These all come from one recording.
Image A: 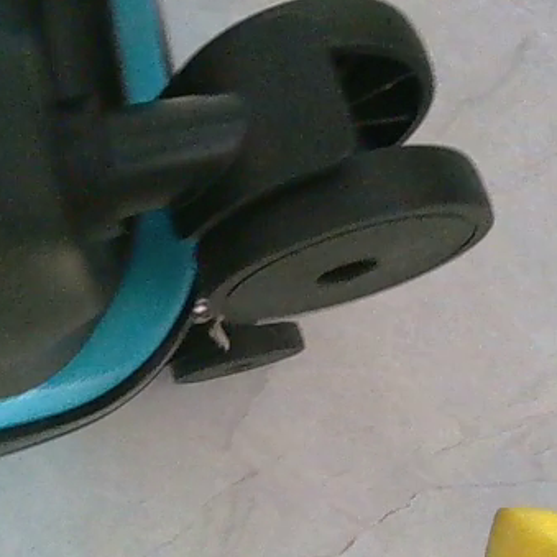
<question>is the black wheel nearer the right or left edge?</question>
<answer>right</answer>
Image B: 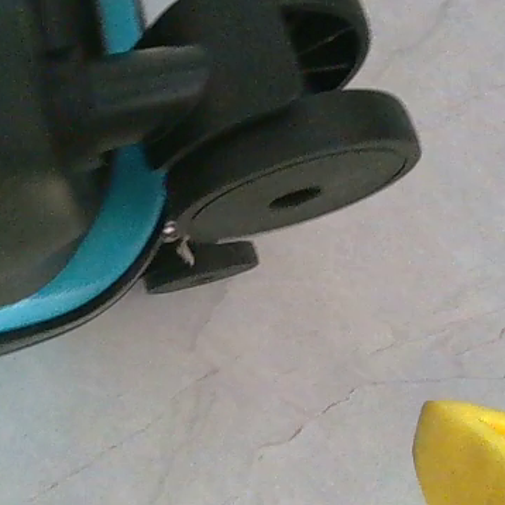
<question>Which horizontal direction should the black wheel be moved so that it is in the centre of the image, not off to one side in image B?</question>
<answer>left</answer>
